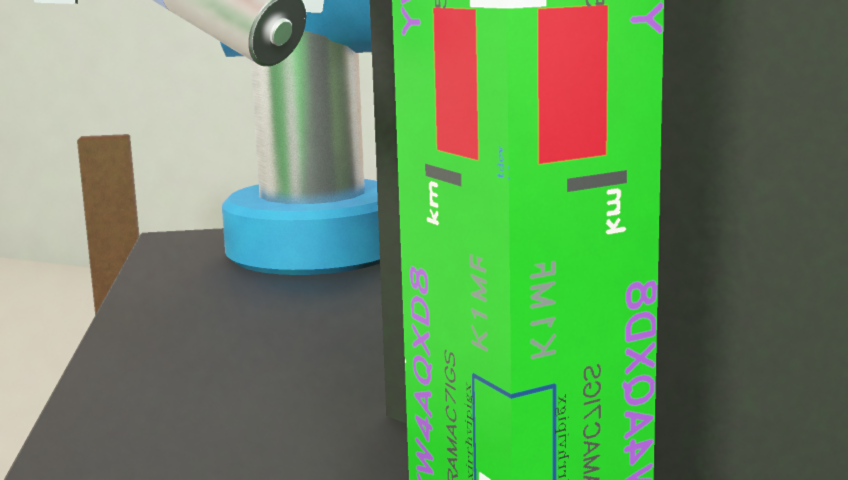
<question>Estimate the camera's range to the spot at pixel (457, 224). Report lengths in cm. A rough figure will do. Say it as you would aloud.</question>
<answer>twenty-four centimetres</answer>
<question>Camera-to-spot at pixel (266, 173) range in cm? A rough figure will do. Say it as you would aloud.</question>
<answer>sixty-two centimetres</answer>
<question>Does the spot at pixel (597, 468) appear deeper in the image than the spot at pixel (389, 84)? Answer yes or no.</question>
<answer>no</answer>
